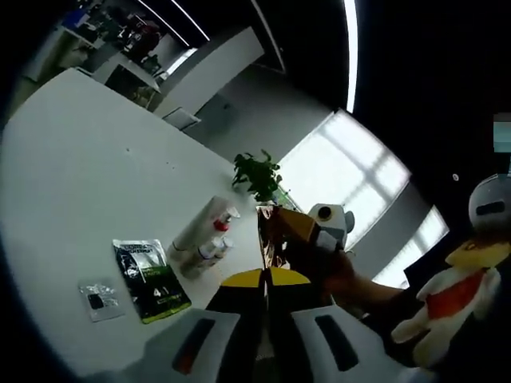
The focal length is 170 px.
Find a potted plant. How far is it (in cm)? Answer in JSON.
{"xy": [254, 171], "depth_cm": 109.7}
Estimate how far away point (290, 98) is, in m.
2.897
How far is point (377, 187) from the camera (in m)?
2.184
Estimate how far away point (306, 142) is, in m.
2.701
